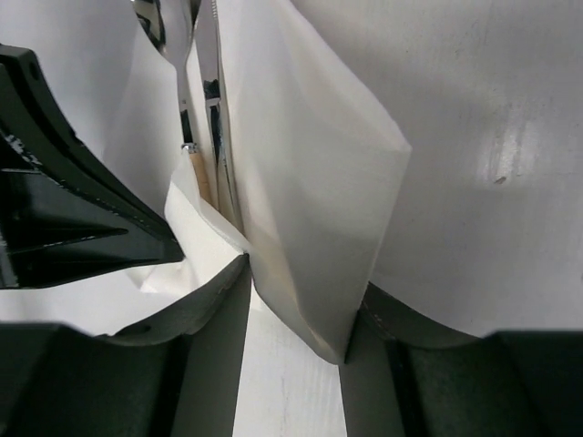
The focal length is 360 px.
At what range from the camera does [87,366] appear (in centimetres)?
4.0

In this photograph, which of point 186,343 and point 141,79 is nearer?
point 186,343

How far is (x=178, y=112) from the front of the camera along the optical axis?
0.645ft

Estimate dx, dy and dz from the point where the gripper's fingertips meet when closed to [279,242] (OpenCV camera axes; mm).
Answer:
(-5, -7, 20)

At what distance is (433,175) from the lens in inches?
4.85

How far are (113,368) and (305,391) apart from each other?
0.529 ft

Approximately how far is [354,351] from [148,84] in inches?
7.49

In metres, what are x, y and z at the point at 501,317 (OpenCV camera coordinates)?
(0.070, 0.033, 0.117)

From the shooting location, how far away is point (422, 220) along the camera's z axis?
12.8 cm

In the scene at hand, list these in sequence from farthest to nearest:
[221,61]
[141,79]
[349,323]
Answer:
[141,79]
[221,61]
[349,323]

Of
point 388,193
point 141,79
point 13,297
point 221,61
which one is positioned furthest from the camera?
point 13,297

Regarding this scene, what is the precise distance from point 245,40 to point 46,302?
14.10 inches

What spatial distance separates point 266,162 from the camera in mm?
168

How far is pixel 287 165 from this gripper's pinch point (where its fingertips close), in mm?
44

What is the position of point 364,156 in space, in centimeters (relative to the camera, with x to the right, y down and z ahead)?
(2.8, -2.5, 13.7)

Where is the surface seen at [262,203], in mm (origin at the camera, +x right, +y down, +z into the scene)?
(-14, -8, 172)

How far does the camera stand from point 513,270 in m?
0.113

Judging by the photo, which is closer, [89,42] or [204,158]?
[204,158]

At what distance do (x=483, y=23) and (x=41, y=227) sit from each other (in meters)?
0.201

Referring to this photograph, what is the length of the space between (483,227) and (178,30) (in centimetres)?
16.9

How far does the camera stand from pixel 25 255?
168mm

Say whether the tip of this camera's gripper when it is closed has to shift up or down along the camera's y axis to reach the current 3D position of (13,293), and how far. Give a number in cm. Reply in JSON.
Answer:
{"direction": "down", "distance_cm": 7.3}

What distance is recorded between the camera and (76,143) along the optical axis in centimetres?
18.0

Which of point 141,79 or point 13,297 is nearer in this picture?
point 141,79

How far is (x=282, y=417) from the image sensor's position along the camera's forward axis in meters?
0.199

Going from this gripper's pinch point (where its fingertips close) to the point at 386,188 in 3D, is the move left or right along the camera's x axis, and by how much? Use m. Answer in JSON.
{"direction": "right", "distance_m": 0.037}
